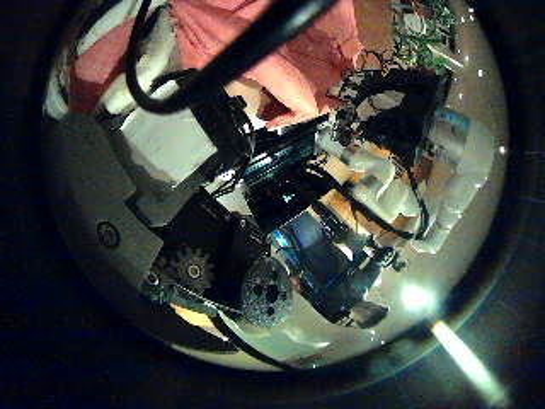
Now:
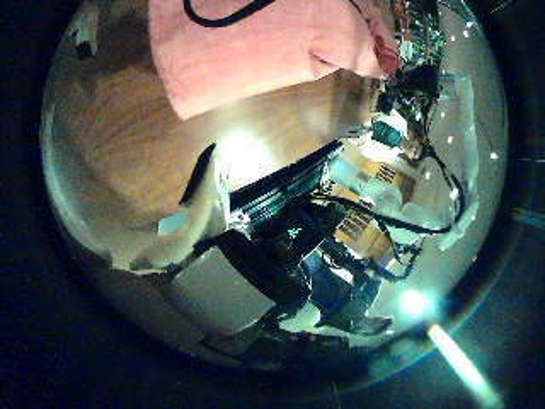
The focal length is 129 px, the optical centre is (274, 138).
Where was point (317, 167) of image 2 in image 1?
[307, 137]
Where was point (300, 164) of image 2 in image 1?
[288, 133]
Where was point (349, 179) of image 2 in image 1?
[339, 149]
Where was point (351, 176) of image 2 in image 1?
[341, 146]
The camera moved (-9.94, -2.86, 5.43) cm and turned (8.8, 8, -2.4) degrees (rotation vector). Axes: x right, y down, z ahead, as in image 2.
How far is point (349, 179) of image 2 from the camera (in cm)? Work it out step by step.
Same point in image 1: (339, 149)
Lens distortion: too large to triangulate
Estimated depth: about 41.6 cm
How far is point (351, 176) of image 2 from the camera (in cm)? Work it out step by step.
Same point in image 1: (341, 146)
Lens distortion: too large to triangulate
Estimated depth: about 41.6 cm
